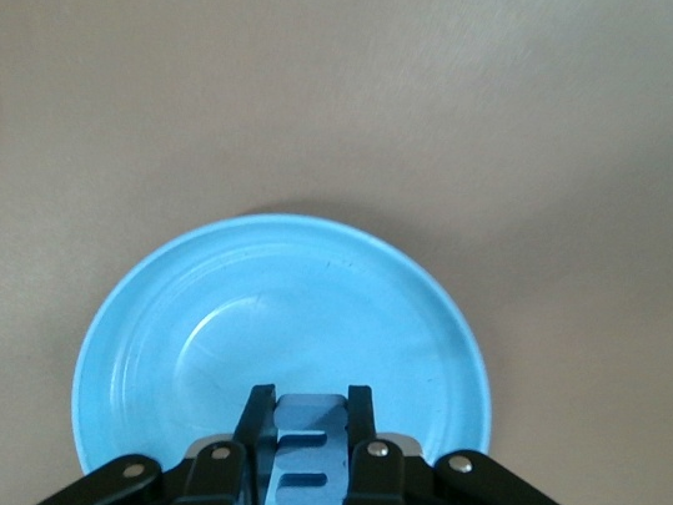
(1) Pick the nearer of pixel x=63, y=414 and the blue letter at pixel x=305, y=453. Tell me briefly.
Solution: Looks like the blue letter at pixel x=305, y=453.
(2) At what distance from the camera does pixel x=140, y=41 appear? Tell me briefly.
Solution: It's roughly 22.8 centimetres from the lens.
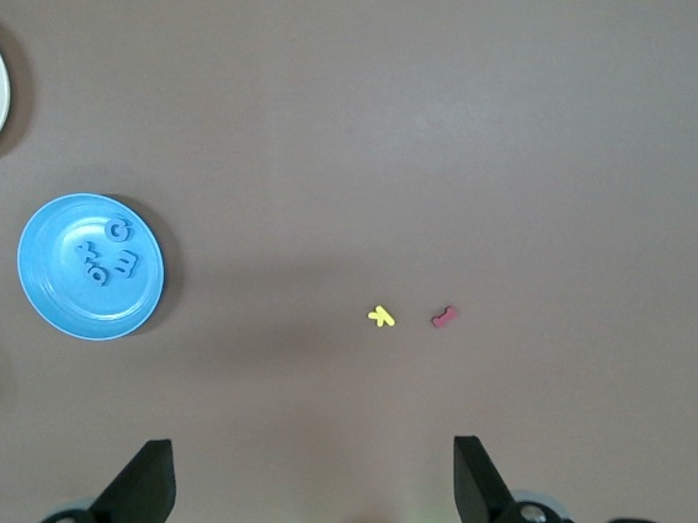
(3) Pick the nearer of pixel x=461, y=503 and the blue plate at pixel x=53, y=289. Tell me briefly.
Solution: Looks like pixel x=461, y=503.
(4) At what distance from the camera does pixel x=339, y=235 appear? Tell me briefly.
Solution: It's roughly 63.4 centimetres from the lens.
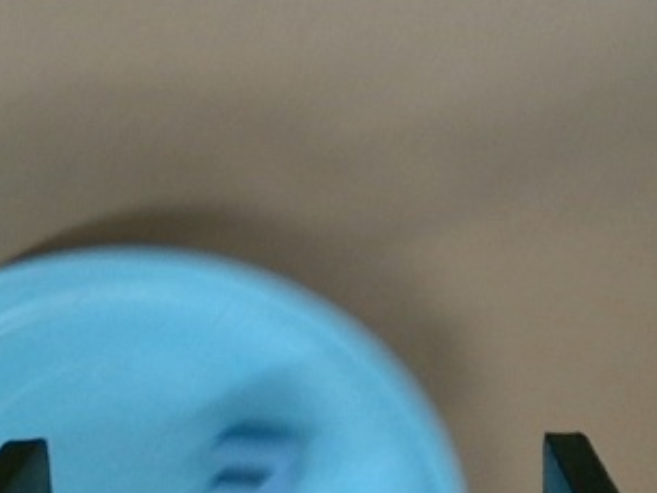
(5) At what distance from the camera does pixel x=193, y=143 appear? Tell me briefly.
Solution: It's roughly 24.4 centimetres from the lens.
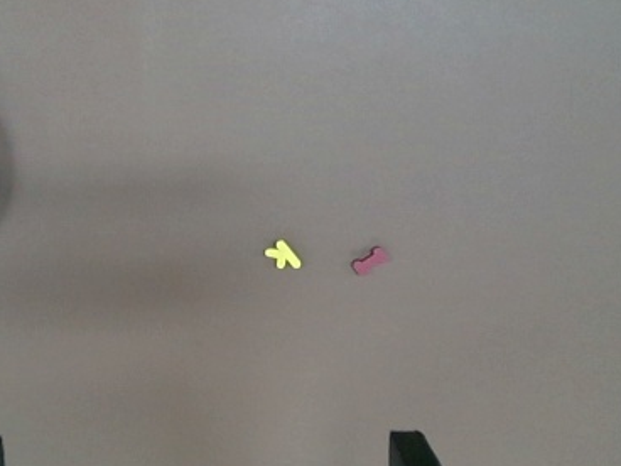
(6) At what distance from the camera does pixel x=306, y=461 appear? Tell me briefly.
Solution: It's roughly 71.0 centimetres from the lens.
